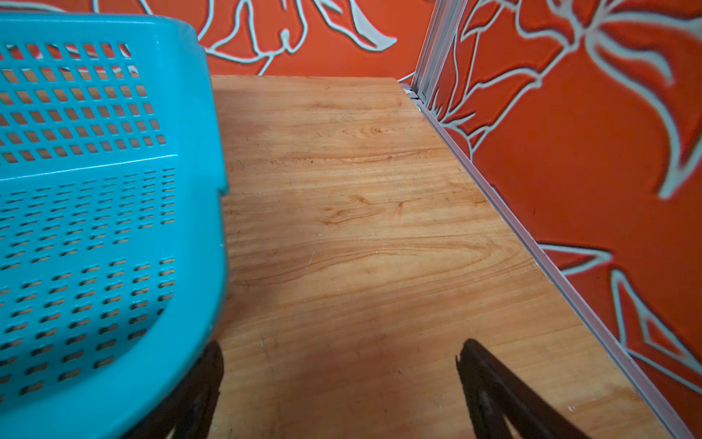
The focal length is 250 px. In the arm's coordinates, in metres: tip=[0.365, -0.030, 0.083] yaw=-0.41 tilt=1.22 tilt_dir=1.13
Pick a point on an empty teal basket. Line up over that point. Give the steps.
Empty teal basket: pixel (113, 190)
Spot straight below the gripper: (330, 388)
Gap right in the picture ≈ -0.191 m
Gap up in the picture ≈ 0.130 m
Picture right, in the arm's axes = (cos(yaw), sin(yaw)) = (cos(-0.41), sin(-0.41)) = (0.917, -0.399)
Picture up, in the arm's axes = (-sin(yaw), cos(yaw)) = (0.399, 0.917)
Move = gap right * picture right + gap up * picture up = -0.191 * (0.917, -0.399) + 0.130 * (0.399, 0.917) = (-0.123, 0.195) m
New position = tip + move = (0.365, -0.030) + (-0.123, 0.195) = (0.242, 0.165) m
Distance to move = sqrt((-0.123)^2 + 0.195^2) = 0.231 m
Lined up already (within 0.02 m)? 0.231 >= 0.02, so no
